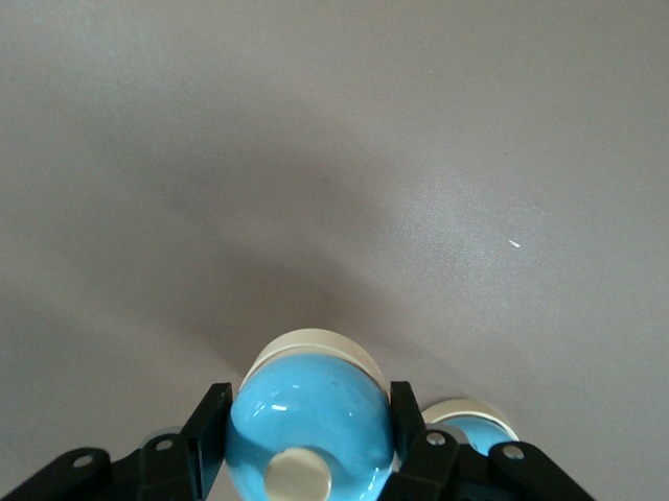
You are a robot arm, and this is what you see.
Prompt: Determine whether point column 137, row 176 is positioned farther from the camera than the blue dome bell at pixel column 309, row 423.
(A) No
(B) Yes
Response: (B) Yes

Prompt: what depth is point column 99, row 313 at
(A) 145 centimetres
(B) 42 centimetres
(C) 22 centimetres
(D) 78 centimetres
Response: (C) 22 centimetres

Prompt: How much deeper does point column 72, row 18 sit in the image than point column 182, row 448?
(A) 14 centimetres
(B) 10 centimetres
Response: (B) 10 centimetres

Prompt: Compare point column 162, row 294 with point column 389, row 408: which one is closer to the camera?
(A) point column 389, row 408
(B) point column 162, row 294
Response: (A) point column 389, row 408

